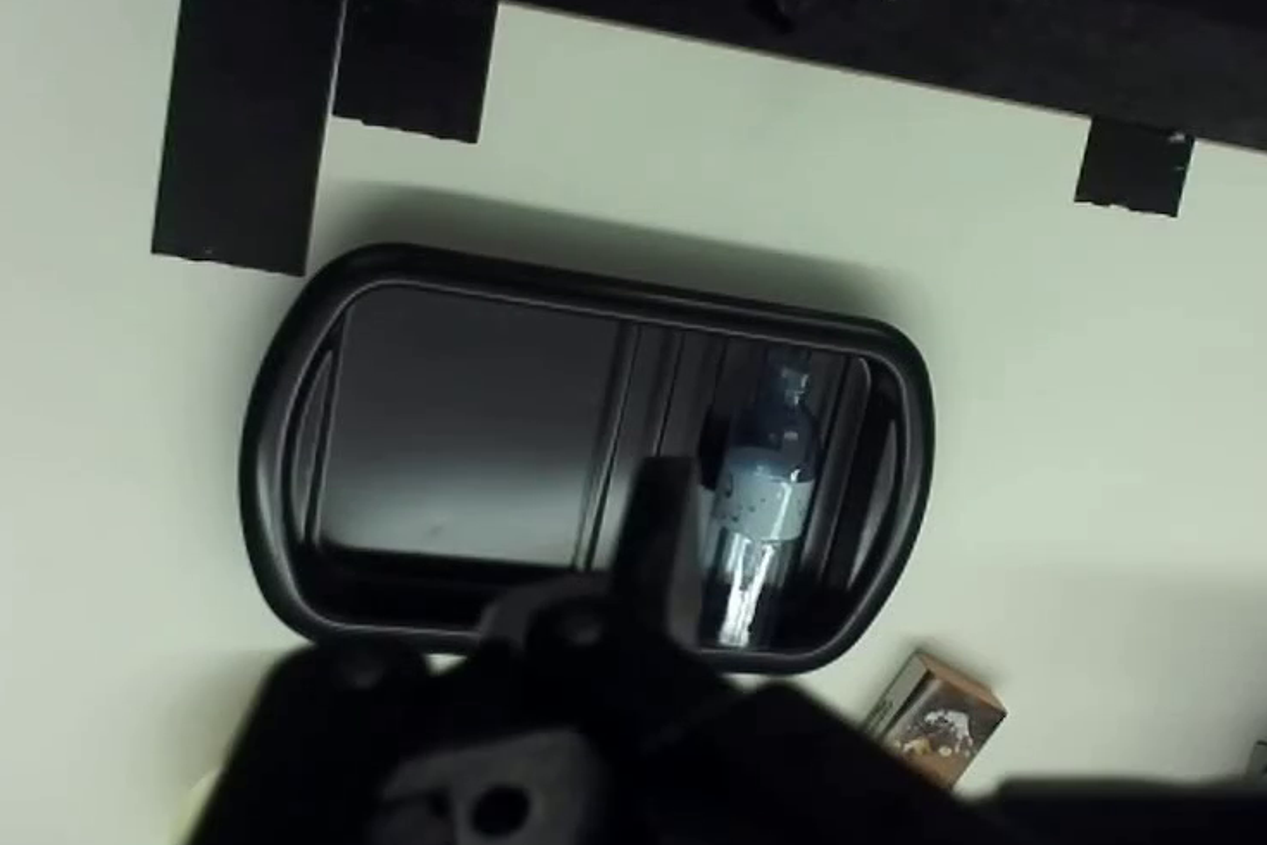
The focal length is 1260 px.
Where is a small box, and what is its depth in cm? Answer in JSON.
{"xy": [933, 718], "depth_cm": 53.7}
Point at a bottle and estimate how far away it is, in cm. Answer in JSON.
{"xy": [764, 481], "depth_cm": 48.0}
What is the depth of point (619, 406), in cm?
48.1
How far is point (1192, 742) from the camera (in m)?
0.628
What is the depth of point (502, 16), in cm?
43.9
